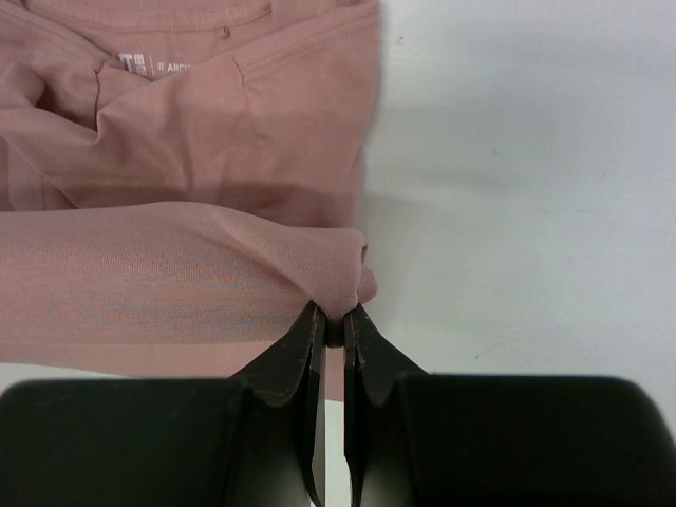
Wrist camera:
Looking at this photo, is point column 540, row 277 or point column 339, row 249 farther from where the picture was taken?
point column 540, row 277

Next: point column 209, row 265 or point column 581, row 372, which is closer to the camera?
point column 209, row 265

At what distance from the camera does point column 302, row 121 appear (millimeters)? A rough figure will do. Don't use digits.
two hundred forty-three millimetres

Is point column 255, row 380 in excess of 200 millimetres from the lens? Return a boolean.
false

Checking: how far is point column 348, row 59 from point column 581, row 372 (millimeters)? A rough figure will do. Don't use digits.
two hundred sixty-nine millimetres

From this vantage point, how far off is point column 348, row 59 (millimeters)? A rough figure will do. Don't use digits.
two hundred thirty-one millimetres

